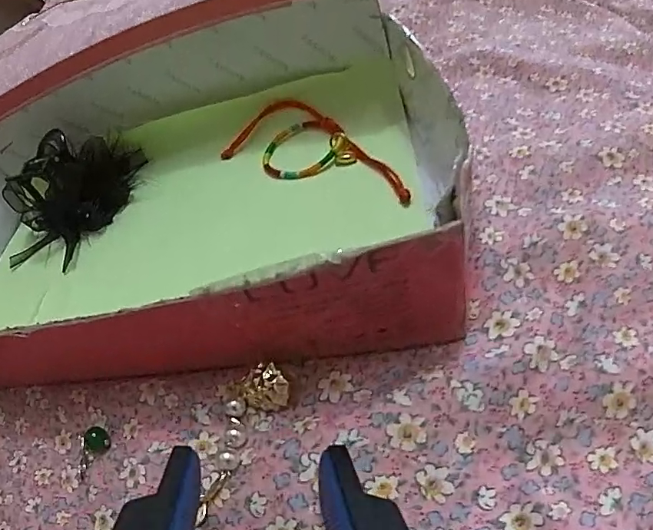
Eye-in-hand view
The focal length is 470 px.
### how far away is the point at (x=629, y=525) from the camera in this shot
(in inches) Leave out the unit.
3.8

### What's the depth of the point at (x=472, y=51) in this frame? (in inches) Leave out the unit.
10.3

### So how much further back is the point at (x=306, y=101) than the point at (x=237, y=451), then? (in inches) Leave out the unit.
4.5

### What's the depth to the point at (x=433, y=313)? (in inches) Leave out the unit.
5.6

### Do you think the point at (x=495, y=95) or the point at (x=618, y=134) is closer to the camera?
point at (x=618, y=134)

